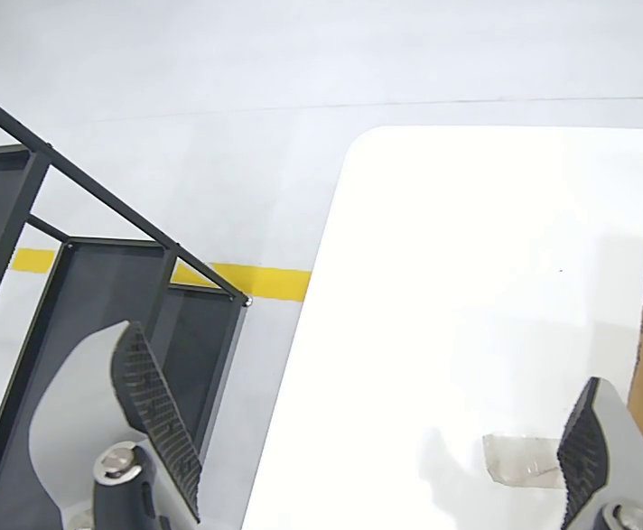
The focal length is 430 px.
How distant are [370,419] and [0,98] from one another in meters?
2.71

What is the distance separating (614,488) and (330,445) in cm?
40.1

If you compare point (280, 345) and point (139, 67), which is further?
point (139, 67)

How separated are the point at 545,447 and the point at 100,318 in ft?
3.28

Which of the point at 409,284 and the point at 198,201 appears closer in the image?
the point at 409,284

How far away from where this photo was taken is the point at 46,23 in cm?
251.2

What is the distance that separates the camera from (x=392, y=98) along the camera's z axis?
148.6cm

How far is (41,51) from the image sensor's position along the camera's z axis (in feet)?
7.89

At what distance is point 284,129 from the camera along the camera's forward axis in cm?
158.3

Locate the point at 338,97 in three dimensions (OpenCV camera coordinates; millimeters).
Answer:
(58, -553, 1568)

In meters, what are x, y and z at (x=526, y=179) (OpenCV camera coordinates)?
(0.241, -0.101, 0.519)

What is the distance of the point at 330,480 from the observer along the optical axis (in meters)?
0.43

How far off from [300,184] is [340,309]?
0.99 meters

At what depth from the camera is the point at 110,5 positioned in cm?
234.6

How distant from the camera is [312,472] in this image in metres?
0.44

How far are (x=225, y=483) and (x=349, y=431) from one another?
2.662 feet

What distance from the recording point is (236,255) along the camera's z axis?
1.41 metres

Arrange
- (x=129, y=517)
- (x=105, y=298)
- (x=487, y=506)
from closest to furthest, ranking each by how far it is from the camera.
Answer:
(x=129, y=517) < (x=487, y=506) < (x=105, y=298)

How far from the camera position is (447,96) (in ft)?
4.66

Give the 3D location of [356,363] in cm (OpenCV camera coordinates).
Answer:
(3.9, 11.1, 48.2)

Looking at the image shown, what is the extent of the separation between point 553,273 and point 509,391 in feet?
0.46

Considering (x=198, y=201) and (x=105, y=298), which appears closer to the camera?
(x=105, y=298)

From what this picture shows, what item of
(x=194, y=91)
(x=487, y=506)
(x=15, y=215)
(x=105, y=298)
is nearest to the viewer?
(x=487, y=506)
